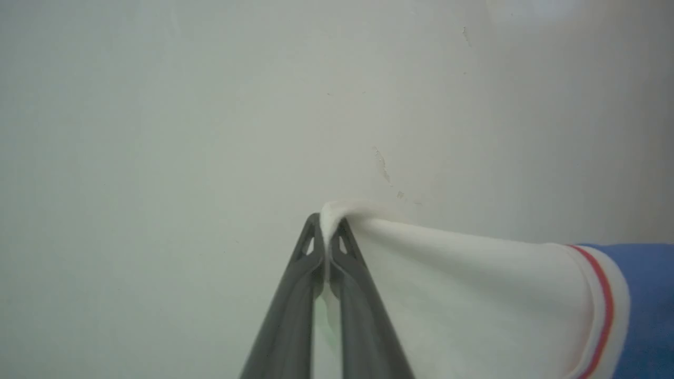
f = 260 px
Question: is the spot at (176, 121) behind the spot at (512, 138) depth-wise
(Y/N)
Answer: N.

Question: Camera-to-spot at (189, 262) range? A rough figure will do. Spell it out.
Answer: Fifty centimetres.

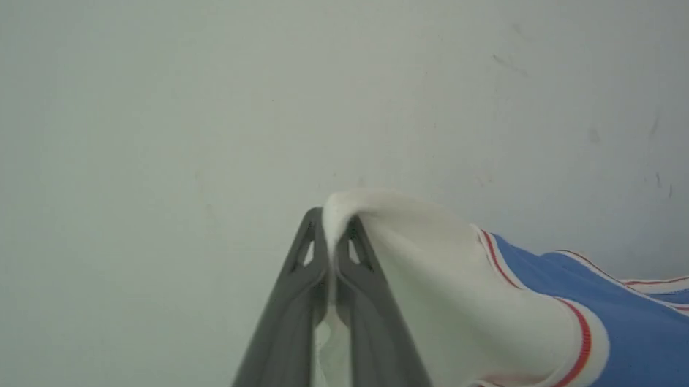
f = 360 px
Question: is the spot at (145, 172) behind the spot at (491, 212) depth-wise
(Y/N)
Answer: N.

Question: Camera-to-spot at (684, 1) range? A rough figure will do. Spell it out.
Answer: Twenty-seven centimetres.

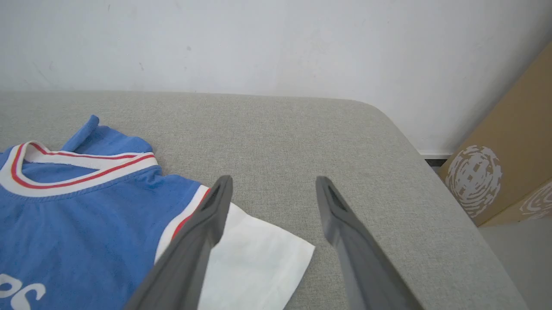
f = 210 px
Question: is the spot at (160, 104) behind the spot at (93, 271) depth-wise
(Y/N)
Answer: Y.

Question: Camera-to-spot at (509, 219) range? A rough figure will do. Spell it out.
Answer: Sixty-two centimetres.

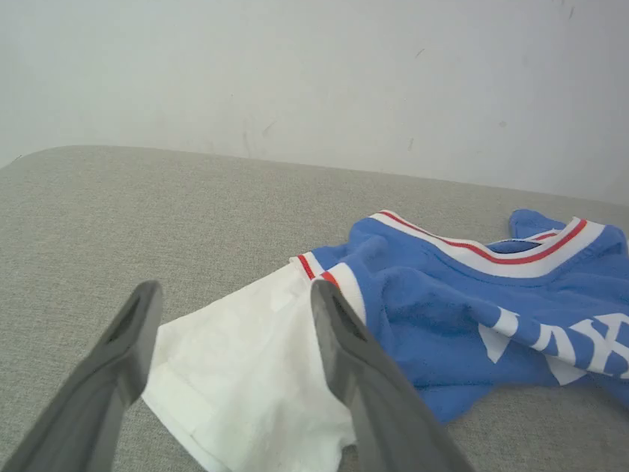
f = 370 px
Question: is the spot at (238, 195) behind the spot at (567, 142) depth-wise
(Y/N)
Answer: N.

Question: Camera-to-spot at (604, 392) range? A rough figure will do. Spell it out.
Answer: Twenty-two centimetres.

